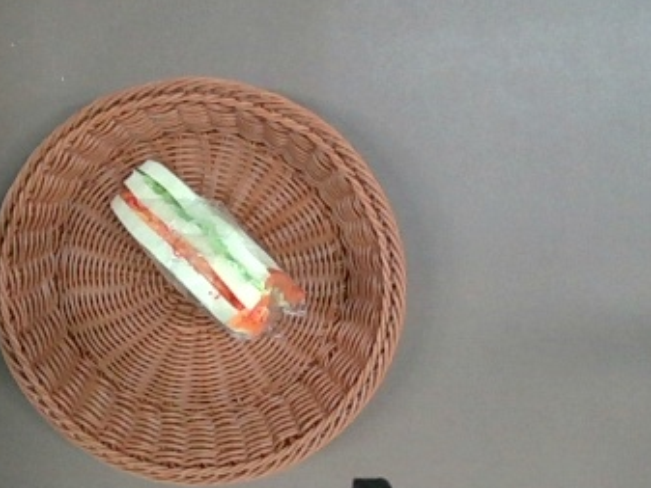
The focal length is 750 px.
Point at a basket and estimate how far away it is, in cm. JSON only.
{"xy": [84, 379], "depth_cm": 56.9}
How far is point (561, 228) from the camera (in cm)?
56.8
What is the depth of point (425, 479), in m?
0.605
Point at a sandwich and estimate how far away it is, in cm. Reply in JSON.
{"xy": [205, 247], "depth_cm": 46.8}
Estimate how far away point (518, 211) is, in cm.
56.6
